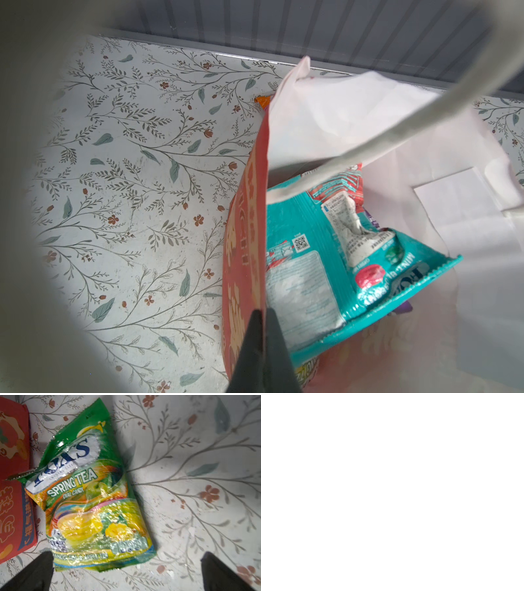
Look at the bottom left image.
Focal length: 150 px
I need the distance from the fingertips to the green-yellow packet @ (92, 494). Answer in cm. About 7.8 cm from the green-yellow packet @ (92, 494).
